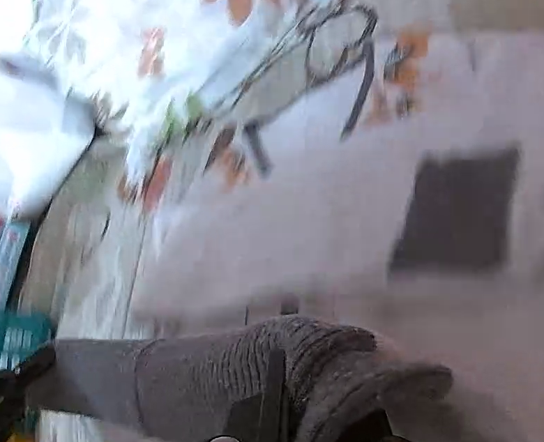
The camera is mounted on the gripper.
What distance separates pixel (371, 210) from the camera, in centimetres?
about 28.6 centimetres

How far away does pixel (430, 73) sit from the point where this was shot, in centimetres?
about 30.0 centimetres

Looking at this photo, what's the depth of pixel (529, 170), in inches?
about 8.4 inches

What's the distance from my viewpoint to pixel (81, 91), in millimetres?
about 696 millimetres

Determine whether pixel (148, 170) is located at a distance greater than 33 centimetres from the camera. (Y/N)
Y

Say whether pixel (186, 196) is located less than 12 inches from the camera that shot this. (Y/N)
N

